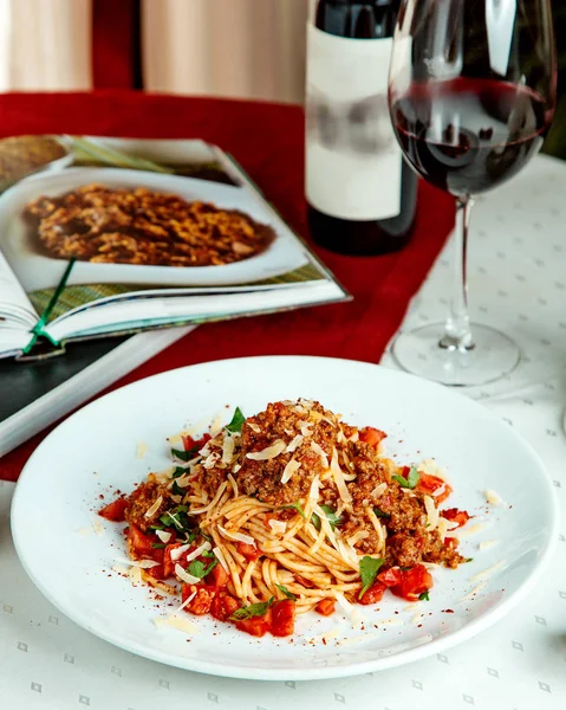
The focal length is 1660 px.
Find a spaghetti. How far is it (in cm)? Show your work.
Pixel: (288, 520)
Opposite edges: (104, 516), (466, 516)
Size in the image = 466 - 104 = 362 px
Real size ~ 18.1 cm
Distance from the camera = focal length * real size / size in the image = 1660 * 18.1 / 362 = 83.0 cm
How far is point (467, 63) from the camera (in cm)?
94.0
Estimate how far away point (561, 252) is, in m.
1.162
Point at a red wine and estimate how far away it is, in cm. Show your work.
Pixel: (470, 131)
Opposite edges: (397, 134), (547, 128)
Size in the image = sqrt((547 - 397)**2 + (134 - 128)**2) = 150 px
Real size ~ 8.7 cm
Distance from the camera = focal length * real size / size in the image = 1660 * 8.7 / 150 = 96.3 cm
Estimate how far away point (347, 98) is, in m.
1.063
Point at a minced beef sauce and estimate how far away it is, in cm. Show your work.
Pixel: (298, 488)
Opposite edges: (149, 478), (463, 559)
Size in the image = sqrt((463 - 149)**2 + (559 - 478)**2) = 324 px
Real size ~ 16.4 cm
Distance from the camera = focal length * real size / size in the image = 1660 * 16.4 / 324 = 84.0 cm
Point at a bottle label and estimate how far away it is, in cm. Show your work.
Pixel: (351, 129)
Opposite edges: (342, 37), (358, 219)
Size in the image = sqrt((358 - 342)**2 + (219 - 37)**2) = 183 px
Real size ~ 11.9 cm
Distance from the camera = focal length * real size / size in the image = 1660 * 11.9 / 183 = 107.9 cm
